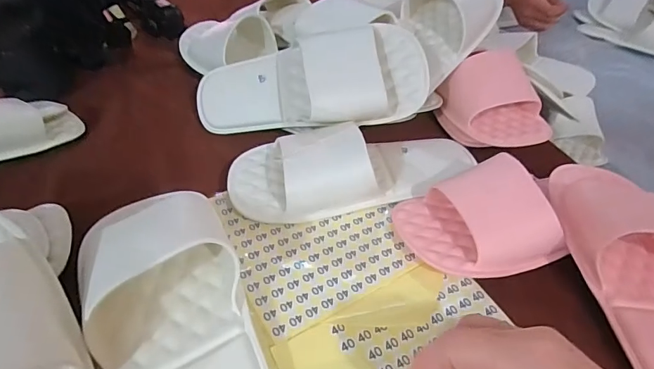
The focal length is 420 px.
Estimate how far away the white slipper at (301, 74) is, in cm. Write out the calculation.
Opposite edges: (196, 104), (428, 65)
Actual size across the line of sight ≈ 24.0 cm
Apparent size = √((428 - 196)² + (104 - 65)²) = 235 px
Depth = focal length × actual size / apparent size = 420 × 24.0 / 235 = 42.9 cm
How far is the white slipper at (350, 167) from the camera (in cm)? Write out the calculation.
Opposite edges: (229, 200), (464, 147)
Actual size across the line of sight ≈ 23.3 cm
Apparent size = √((464 - 229)² + (200 - 147)²) = 241 px
Depth = focal length × actual size / apparent size = 420 × 23.3 / 241 = 40.6 cm
